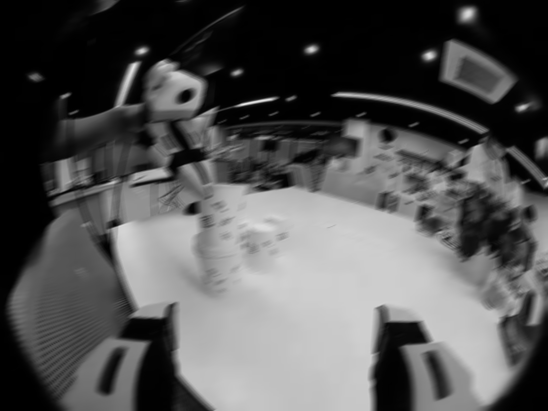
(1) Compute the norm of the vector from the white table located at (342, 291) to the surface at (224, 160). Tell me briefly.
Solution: Looks like 5025 millimetres.
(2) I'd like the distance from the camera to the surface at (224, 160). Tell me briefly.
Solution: 4737 millimetres from the camera.
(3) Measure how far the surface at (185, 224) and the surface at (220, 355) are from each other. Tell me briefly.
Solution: Somewhere around 446 millimetres.
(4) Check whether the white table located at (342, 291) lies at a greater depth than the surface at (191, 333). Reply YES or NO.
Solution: YES.
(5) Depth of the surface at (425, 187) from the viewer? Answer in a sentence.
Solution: It's about 3478 millimetres away.
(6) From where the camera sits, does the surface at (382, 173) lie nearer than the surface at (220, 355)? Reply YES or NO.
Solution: NO.
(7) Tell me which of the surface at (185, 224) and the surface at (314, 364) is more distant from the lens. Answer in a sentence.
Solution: The surface at (185, 224) is more distant.
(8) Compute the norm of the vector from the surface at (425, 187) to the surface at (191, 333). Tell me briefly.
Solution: Straight line: 5353 millimetres.
